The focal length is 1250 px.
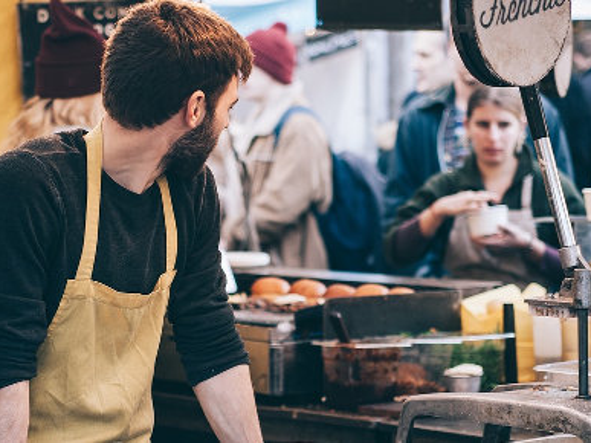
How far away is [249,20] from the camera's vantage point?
4.95 meters

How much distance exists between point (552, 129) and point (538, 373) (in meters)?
2.52

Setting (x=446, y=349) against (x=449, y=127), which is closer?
(x=446, y=349)

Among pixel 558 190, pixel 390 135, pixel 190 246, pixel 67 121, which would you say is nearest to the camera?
pixel 558 190

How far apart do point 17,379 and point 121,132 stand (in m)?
0.52

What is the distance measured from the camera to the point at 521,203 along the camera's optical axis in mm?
4977

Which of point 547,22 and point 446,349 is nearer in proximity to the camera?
point 547,22

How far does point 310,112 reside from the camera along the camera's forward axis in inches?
247

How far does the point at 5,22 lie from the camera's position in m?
4.20

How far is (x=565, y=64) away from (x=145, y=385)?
1.66 meters

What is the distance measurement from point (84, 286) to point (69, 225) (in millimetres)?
123

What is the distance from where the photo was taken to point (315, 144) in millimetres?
6172

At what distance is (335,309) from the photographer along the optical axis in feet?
11.2

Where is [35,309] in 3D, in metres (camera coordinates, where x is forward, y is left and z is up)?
(2.28, 0.47, -0.16)

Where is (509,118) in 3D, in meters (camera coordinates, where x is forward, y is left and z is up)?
(4.94, -0.85, 0.41)

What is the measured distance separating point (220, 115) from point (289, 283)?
1.96m

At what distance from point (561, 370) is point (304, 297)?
4.57ft

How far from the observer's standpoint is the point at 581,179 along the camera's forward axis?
568 centimetres

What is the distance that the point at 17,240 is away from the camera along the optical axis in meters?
2.25

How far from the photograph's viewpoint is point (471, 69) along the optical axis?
2.16 meters

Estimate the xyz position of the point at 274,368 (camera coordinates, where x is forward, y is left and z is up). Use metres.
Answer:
(3.48, 0.06, -0.41)

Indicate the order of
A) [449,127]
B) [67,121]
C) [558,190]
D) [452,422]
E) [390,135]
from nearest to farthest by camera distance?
1. [558,190]
2. [452,422]
3. [67,121]
4. [449,127]
5. [390,135]
